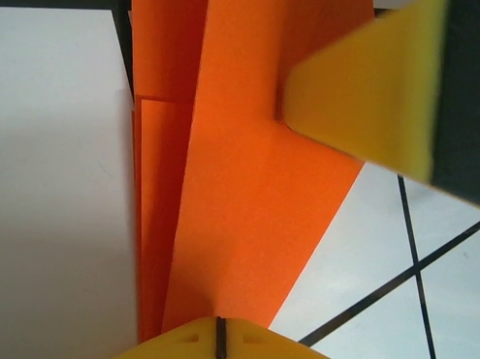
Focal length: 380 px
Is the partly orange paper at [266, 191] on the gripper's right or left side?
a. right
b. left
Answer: a. right
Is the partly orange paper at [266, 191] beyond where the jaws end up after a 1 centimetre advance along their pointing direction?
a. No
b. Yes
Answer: b. Yes
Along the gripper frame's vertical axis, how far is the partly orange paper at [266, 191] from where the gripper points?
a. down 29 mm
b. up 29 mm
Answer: b. up 29 mm
